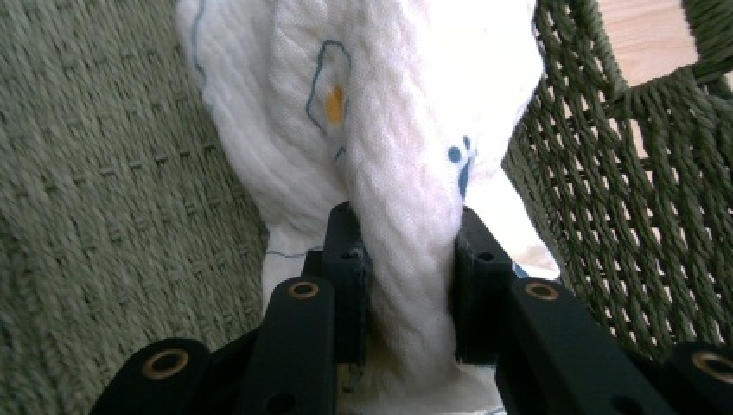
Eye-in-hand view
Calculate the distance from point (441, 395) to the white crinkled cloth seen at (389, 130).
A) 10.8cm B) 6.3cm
B
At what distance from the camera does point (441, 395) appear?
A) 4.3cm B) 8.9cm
B
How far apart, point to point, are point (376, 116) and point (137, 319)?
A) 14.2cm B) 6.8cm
A
